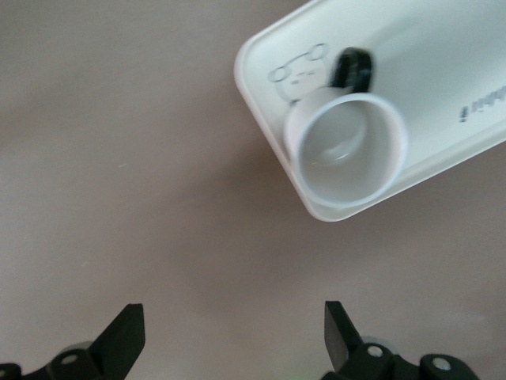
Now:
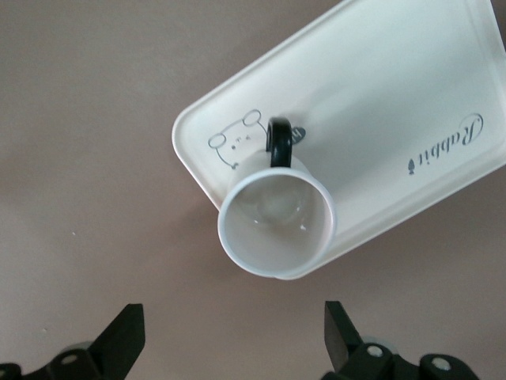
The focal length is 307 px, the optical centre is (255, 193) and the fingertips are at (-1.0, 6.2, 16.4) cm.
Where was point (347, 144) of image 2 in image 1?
[405, 87]
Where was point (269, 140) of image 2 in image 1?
[336, 73]
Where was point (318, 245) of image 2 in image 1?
[383, 178]
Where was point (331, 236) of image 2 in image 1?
[401, 166]
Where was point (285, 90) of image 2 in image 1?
[353, 25]
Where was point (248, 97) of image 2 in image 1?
[316, 29]
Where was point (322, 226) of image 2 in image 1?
[387, 159]
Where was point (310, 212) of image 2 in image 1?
[366, 150]
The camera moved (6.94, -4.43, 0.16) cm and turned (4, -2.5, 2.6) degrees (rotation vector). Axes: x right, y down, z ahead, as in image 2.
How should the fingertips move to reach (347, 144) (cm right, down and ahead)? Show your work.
Same point in image 1: (405, 87)
Lens distortion: small
With the camera's turn undone = (405, 87) rotated by (-4, 2.5, -2.6) degrees = (414, 101)
Disparity in x = 414 - 347 = 67 px
Pixels from centre = 414 - 255 = 159 px
Depth = (focal length * move right - pixels from centre * move ahead) / disparity = (307 * 6.94 - 159 * 0.16) / 67 = (2130.58 - 25.44) / 67 = 2105.14 / 67 = 31.4 cm
Right of the camera = (x - centre x) * depth / focal length = (347 - 255) * 31.4 / 307 = 9.4 cm
Down from the camera = (y - centre y) * depth / focal length = (144 - 193) * 31.4 / 307 = -5.0 cm
From the fingertips = (right, down, depth) - fingertips = (9.4, -5.0, 31.4) - (-1.0, 6.2, 16.4) = (10.4, -11.2, 15.0) cm
Would closing now pinch that exact spot? no
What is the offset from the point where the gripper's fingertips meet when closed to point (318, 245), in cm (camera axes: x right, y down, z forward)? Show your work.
Same point in image 1: (383, 178)
Lens distortion: small
With the camera's turn undone = (383, 178) rotated by (-4, 2.5, -2.6) degrees = (398, 193)
Disparity in x = 398 - 318 = 80 px
Pixels from centre = 398 - 255 = 143 px
Depth = (focal length * move right - pixels from centre * move ahead) / disparity = (307 * 6.94 - 143 * 0.16) / 80 = (2130.58 - 22.88) / 80 = 2107.7 / 80 = 26.3 cm
Right of the camera = (x - centre x) * depth / focal length = (318 - 255) * 26.3 / 307 = 5.4 cm
Down from the camera = (y - centre y) * depth / focal length = (245 - 193) * 26.3 / 307 = 4.5 cm
From the fingertips = (right, down, depth) - fingertips = (5.4, 4.5, 26.3) - (-1.0, 6.2, 16.4) = (6.4, -1.7, 9.9) cm
Would closing now pinch that exact spot? no
